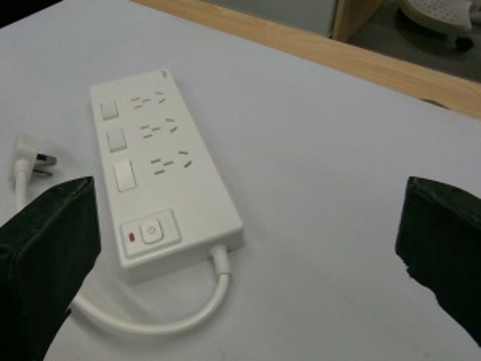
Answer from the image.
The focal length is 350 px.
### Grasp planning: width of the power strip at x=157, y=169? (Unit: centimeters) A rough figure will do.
Approximately 8 cm.

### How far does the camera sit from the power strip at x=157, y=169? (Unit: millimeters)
Approximately 273 mm.

